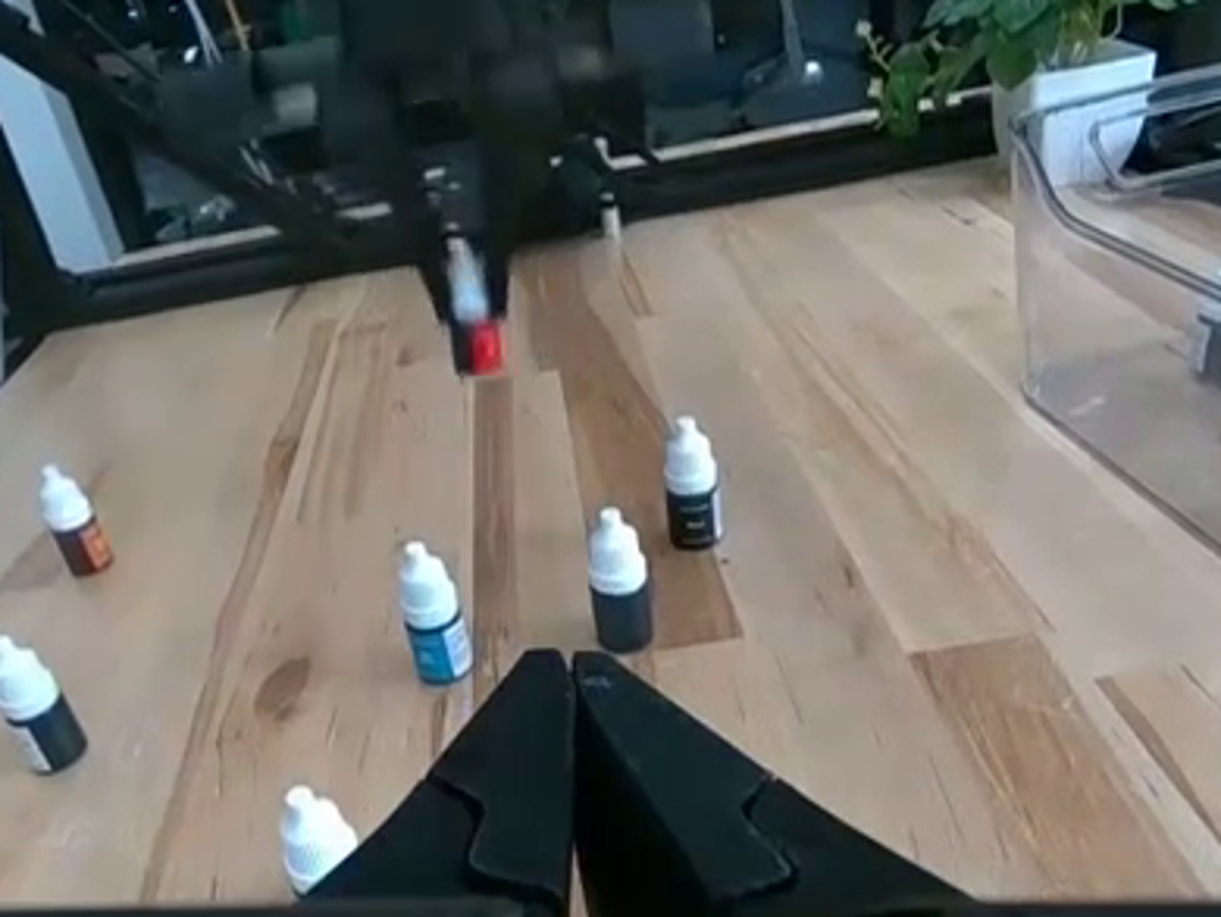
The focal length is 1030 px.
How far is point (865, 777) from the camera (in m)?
0.27
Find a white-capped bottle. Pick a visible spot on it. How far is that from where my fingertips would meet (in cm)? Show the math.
Where the fingertips would meet: pixel (561, 691), depth ≈ 10.9 cm
White-capped bottle: pixel (433, 608), depth ≈ 32.3 cm
Ahead = object depth - fingertip depth = 32.3 - 10.9 = 21.4 cm
Right of the fingertips ≈ -1.9 cm
Down from the fingertips ≈ 1.0 cm
Distance = sqrt(ahead^2 + right^2 + down^2) = sqrt(21.4^2 + (-1.9)^2 + 1.0^2) = 21.5 cm
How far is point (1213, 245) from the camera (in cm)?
49.8
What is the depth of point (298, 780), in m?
0.31
